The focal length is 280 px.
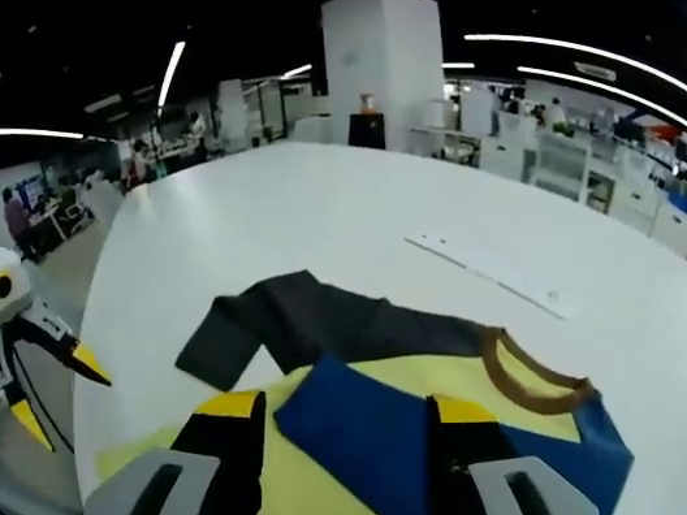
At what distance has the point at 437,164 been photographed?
908 mm

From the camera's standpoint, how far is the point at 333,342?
0.877ft

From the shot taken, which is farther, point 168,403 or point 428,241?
point 428,241

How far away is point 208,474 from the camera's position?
0.147 ft

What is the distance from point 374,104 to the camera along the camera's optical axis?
2.646 m

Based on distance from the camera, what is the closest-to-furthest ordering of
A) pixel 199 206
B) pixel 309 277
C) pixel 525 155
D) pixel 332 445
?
1. pixel 332 445
2. pixel 309 277
3. pixel 199 206
4. pixel 525 155

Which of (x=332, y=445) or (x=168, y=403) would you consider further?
(x=168, y=403)

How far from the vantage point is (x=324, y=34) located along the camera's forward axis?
2874 mm

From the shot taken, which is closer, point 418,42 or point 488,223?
point 488,223

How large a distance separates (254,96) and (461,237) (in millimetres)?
5935

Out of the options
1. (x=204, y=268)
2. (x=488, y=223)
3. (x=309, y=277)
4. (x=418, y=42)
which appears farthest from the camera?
(x=418, y=42)

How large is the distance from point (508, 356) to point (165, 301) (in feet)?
1.465

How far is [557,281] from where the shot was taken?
1.051ft

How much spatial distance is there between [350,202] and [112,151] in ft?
19.820

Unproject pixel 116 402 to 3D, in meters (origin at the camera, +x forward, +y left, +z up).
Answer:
(0.194, 0.248, -0.158)

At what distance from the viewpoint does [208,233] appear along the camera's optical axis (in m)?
0.542

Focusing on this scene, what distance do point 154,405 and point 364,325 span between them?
0.242 m

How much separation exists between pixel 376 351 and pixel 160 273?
397 mm

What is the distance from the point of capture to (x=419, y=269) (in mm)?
378

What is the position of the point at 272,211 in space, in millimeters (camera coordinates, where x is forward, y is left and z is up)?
(613, 162, 106)

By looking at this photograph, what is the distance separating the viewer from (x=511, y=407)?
180 mm

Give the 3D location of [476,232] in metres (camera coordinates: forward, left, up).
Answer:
(0.463, -0.244, 0.047)

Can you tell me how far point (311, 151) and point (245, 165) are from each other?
33.8 cm
